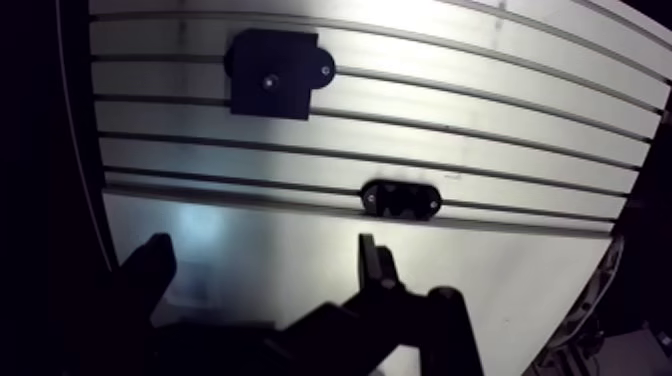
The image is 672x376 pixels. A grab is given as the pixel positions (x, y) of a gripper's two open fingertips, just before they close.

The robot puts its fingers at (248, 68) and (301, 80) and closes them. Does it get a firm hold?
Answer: No

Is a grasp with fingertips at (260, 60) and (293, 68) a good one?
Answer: No

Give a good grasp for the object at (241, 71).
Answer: [[230, 70], [322, 77]]

